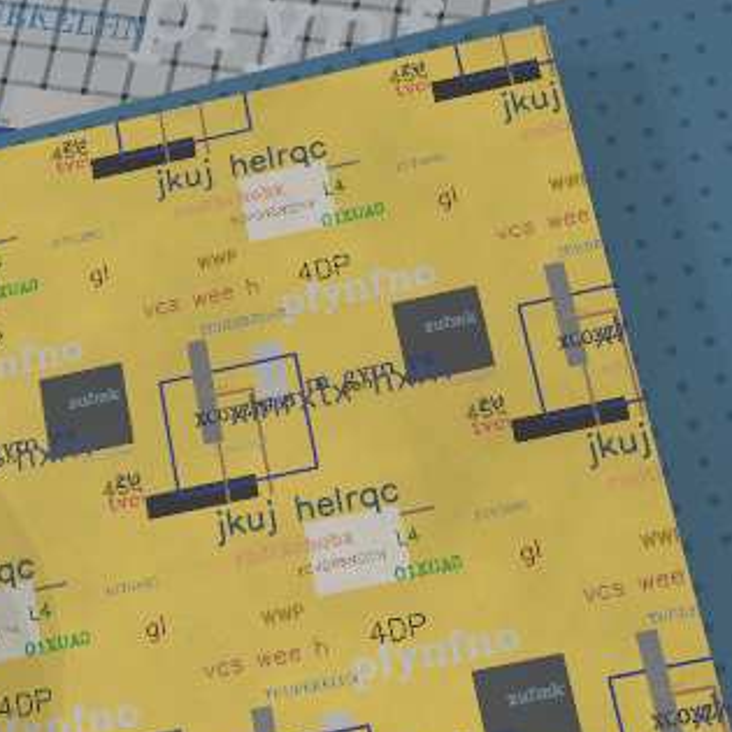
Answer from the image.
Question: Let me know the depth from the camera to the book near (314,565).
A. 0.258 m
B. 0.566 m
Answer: A

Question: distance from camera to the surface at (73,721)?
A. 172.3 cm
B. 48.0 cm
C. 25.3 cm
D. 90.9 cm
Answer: C

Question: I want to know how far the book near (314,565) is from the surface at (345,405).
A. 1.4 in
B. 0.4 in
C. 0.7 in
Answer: A

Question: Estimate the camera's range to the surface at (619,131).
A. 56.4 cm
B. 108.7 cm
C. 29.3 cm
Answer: C

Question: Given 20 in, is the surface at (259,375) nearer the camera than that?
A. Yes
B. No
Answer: A

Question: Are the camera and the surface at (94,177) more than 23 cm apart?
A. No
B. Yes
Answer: B

